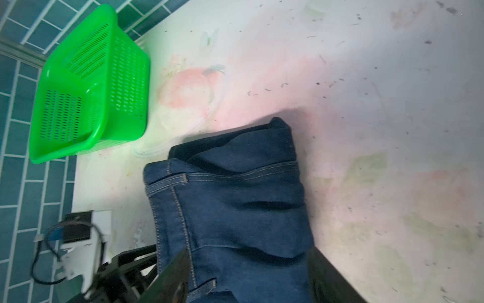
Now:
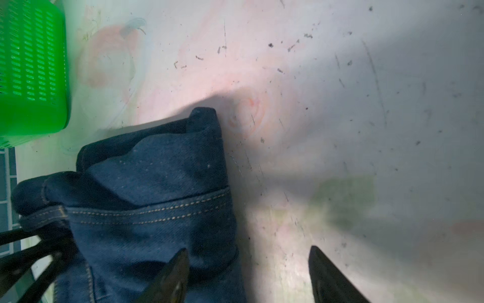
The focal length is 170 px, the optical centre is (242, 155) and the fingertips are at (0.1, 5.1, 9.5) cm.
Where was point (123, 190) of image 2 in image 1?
[230, 163]
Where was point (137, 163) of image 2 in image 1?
[246, 145]
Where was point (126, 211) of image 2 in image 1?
[235, 175]
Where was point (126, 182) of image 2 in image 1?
[237, 157]
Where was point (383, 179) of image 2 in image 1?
[391, 154]
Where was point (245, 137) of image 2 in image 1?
[302, 136]
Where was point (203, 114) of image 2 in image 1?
[277, 121]
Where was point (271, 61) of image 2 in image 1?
[318, 92]
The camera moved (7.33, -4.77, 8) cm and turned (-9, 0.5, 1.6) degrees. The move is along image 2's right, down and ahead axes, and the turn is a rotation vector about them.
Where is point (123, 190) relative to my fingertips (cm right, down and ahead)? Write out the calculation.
Match in image 1: (230, 163)
Lens distortion: small
Without the rotation = (230, 163) rotated by (9, -0.5, -1.6) degrees = (228, 137)
Parallax in x = 228 - 123 = 105 px
Pixels from centre = 228 - 242 = -14 px
Depth = (focal length * move right - pixels from centre * move ahead) / parallax = (170 * 7.33 - (-14) * 8) / 105 = (1246.1 - (-112)) / 105 = 1358.1 / 105 = 12.9 cm
Right of the camera ~ -9.1 cm
Down from the camera ~ 2.5 cm
From the fingertips = (right, down, depth) - fingertips = (-9.1, 2.5, 12.9) - (0.1, 5.1, 9.5) = (-9.2, -2.6, 3.4) cm
Between the fingers? no
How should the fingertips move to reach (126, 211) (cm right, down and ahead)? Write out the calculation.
Match in image 1: (235, 175)
Lens distortion: small
Without the rotation = (235, 175) rotated by (9, -0.5, -1.6) degrees = (234, 148)
Parallax in x = 234 - 126 = 108 px
Pixels from centre = 234 - 242 = -8 px
Depth = (focal length * move right - pixels from centre * move ahead) / parallax = (170 * 7.33 - (-8) * 8) / 108 = (1246.1 - (-64)) / 108 = 1310.1 / 108 = 12.1 cm
Right of the camera ~ -8.3 cm
Down from the camera ~ 3.7 cm
From the fingertips = (right, down, depth) - fingertips = (-8.3, 3.7, 12.1) - (0.1, 5.1, 9.5) = (-8.4, -1.4, 2.6) cm
Between the fingers? no
